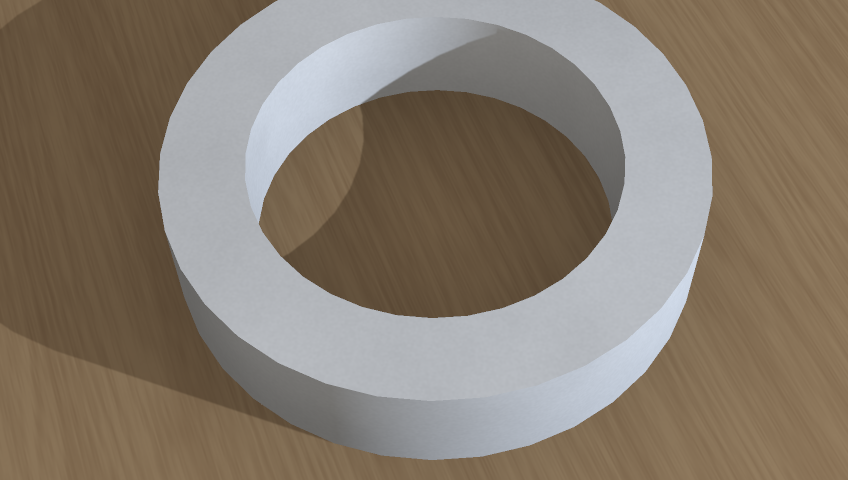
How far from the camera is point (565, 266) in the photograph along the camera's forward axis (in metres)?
0.287

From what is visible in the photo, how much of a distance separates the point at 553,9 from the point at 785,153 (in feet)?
0.200

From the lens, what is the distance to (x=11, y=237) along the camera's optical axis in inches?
11.53

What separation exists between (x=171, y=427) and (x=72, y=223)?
5.6 cm

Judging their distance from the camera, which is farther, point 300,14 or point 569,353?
point 300,14

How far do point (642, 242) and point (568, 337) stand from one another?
2.6cm

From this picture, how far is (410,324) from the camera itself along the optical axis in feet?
0.824

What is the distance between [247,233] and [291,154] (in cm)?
4.5

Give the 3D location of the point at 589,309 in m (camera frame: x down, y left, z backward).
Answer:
(0.013, -0.031, -0.253)

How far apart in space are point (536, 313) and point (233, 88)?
0.082 m

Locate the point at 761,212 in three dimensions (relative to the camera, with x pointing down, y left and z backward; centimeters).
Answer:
(-0.6, -7.3, -29.4)

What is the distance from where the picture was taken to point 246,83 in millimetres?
285

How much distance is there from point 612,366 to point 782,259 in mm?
55

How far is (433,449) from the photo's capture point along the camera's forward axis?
0.258 metres

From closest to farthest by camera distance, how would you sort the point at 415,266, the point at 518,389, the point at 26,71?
the point at 518,389, the point at 415,266, the point at 26,71

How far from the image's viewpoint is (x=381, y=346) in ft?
0.816

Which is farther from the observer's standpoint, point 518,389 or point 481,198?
point 481,198

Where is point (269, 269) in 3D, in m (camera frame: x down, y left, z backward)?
(0.006, 0.029, -0.258)

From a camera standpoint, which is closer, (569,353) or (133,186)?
(569,353)

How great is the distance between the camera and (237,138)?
27.7 centimetres

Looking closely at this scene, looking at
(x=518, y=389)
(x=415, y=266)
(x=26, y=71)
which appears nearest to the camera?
(x=518, y=389)

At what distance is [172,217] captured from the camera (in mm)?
266

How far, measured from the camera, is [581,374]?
0.248 meters
